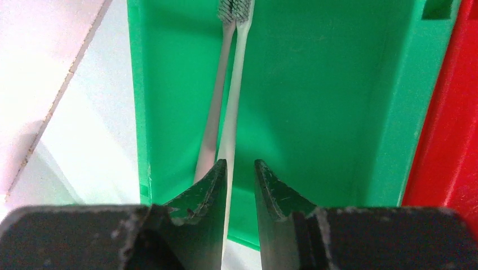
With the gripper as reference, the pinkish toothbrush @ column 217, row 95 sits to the left.
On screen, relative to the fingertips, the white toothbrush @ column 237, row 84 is higher.
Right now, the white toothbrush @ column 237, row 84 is 54 mm from the gripper tips.
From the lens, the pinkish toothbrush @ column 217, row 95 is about 159 mm away.
